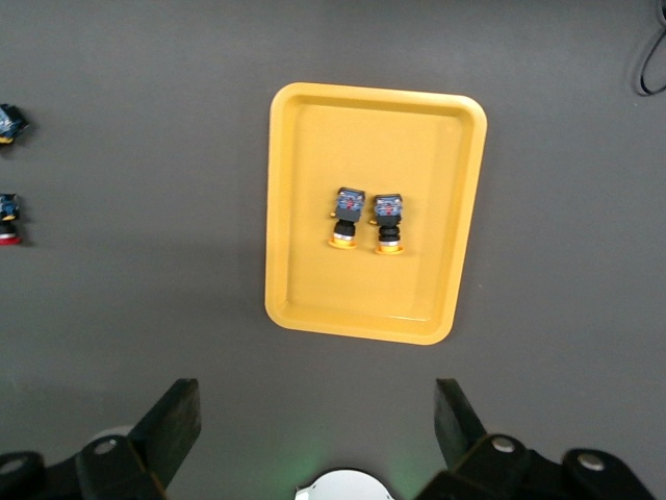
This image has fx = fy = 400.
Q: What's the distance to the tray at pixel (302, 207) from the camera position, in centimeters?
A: Its depth is about 56.2 centimeters.
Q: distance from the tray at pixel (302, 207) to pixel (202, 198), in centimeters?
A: My estimate is 14.7 centimeters.
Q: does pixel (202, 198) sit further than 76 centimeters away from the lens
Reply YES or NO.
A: NO.
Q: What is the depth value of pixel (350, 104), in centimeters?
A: It's roughly 51.3 centimeters from the lens.
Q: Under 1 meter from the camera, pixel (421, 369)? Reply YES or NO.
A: YES.
